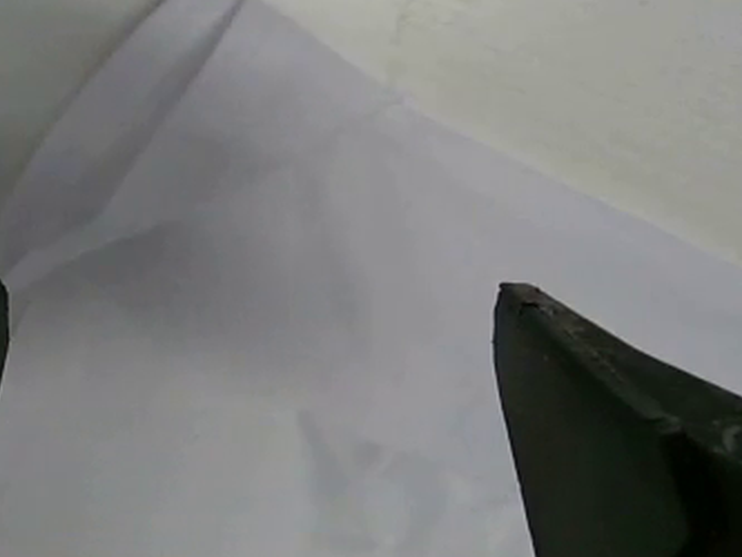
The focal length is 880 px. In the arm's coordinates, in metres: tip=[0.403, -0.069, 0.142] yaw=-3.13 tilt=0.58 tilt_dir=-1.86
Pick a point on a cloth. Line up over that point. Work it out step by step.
Cloth: pixel (246, 518)
Spot straight below the gripper: (186, 124)
Offset right in the image ≈ 0.016 m
Offset up in the image ≈ -0.152 m
Image right, in the arm's axes = (cos(yaw), sin(yaw)) = (cos(-3.13), sin(-3.13)) = (-1.000, -0.012)
Image up, in the arm's axes = (-sin(yaw), cos(yaw)) = (0.012, -1.000)
Move = offset right × image right + offset up × image up = 0.016 × (-1.000, -0.012) + (-0.152) × (0.012, -1.000) = (-0.018, 0.152) m
New position = tip + move = (0.403, -0.069) + (-0.018, 0.152) = (0.385, 0.083) m
Length of the move = √((-0.018)² + 0.152²) = 0.153 m
Lined up before the move (within 0.02 m)? 0.153 ≥ 0.02, so no
